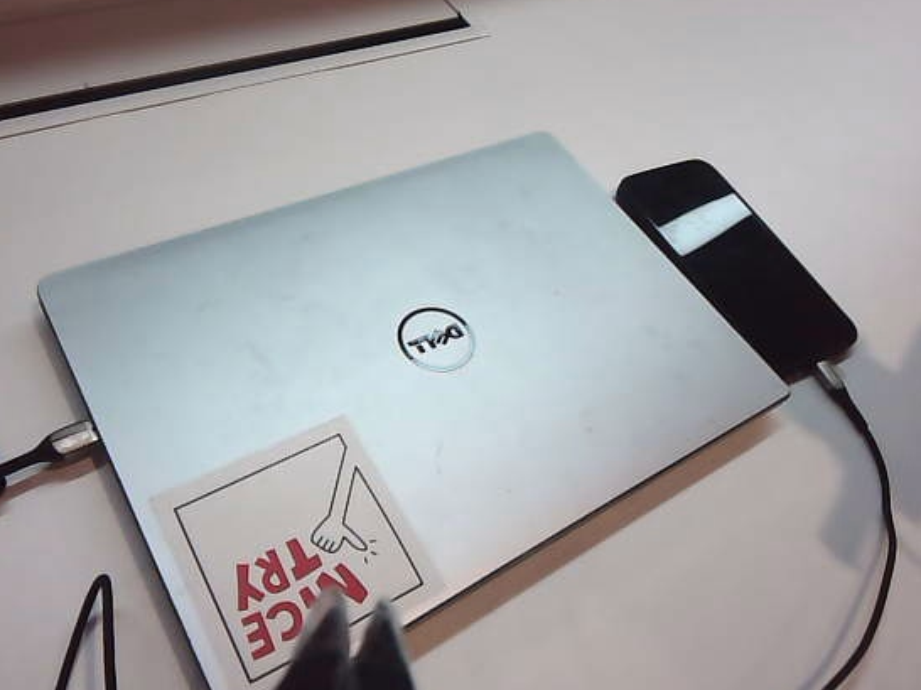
From the fingertips, the distance to the laptop comes to 27cm.
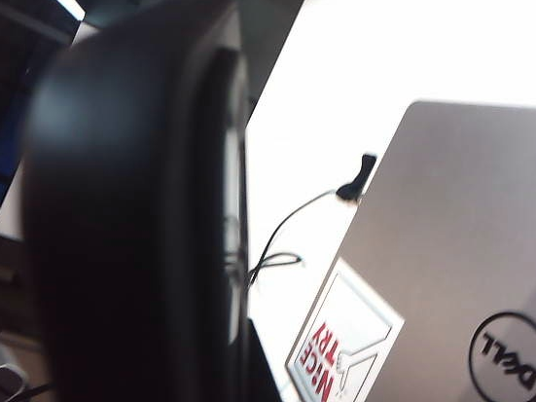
From the fingertips, the distance to the laptop comes to 17cm.
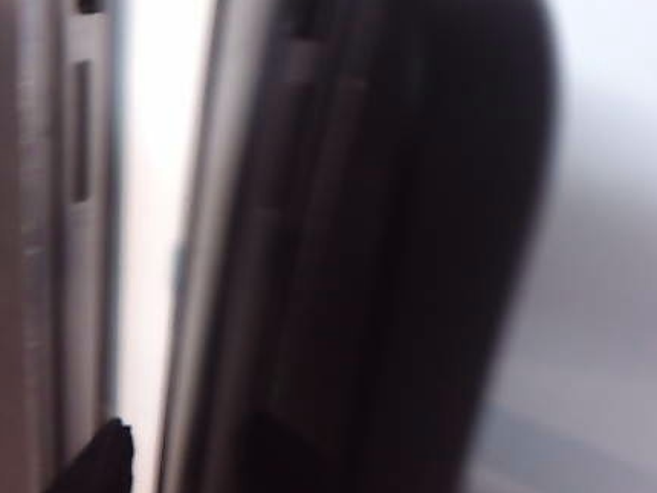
From the fingertips, the distance to the phone @ (x=376, y=103) comes to 5cm.
